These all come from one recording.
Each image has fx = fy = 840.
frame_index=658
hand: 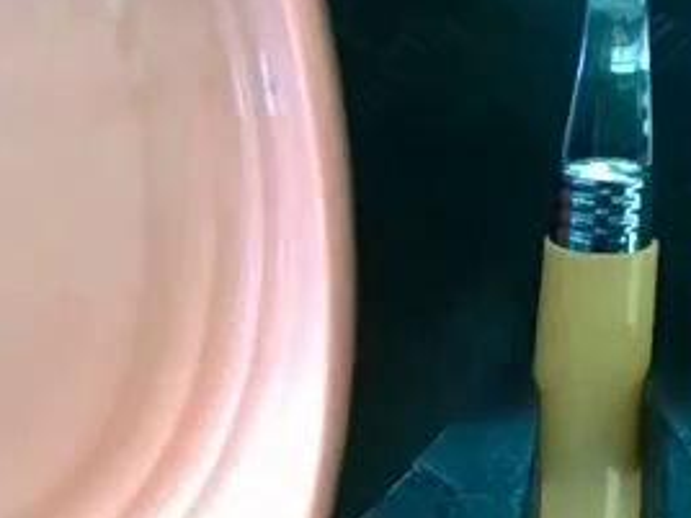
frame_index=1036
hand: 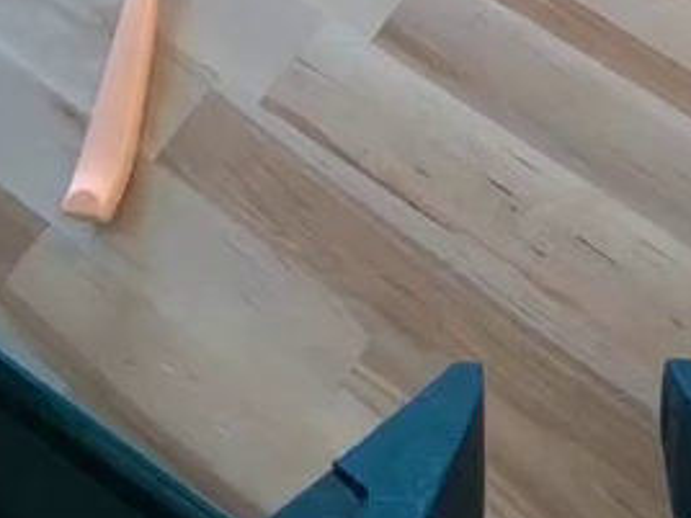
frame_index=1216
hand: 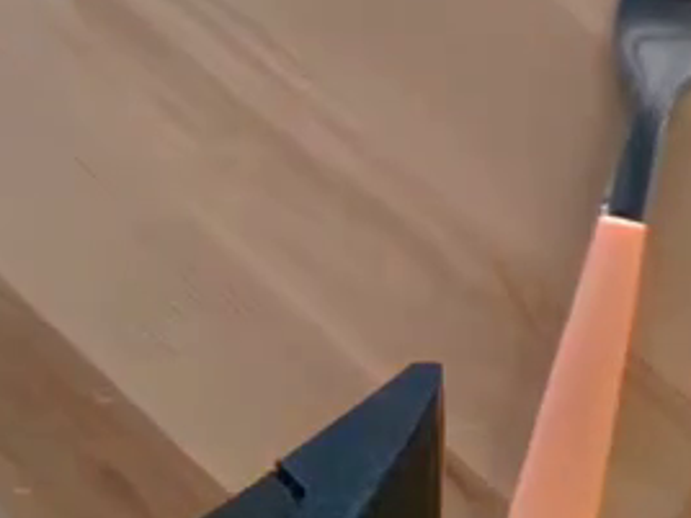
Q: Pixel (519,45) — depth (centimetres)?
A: 18.1
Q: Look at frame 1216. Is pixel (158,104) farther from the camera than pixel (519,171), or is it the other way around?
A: pixel (158,104)
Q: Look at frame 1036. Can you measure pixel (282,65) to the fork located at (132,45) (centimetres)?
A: 6.2
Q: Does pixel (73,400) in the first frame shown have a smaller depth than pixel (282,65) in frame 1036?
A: yes
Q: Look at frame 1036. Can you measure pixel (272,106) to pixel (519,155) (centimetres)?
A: 10.4
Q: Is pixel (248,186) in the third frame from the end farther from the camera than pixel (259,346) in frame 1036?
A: no
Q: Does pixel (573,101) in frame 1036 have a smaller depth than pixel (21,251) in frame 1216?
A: no
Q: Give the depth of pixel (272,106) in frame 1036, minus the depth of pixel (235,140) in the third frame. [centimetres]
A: 14.9
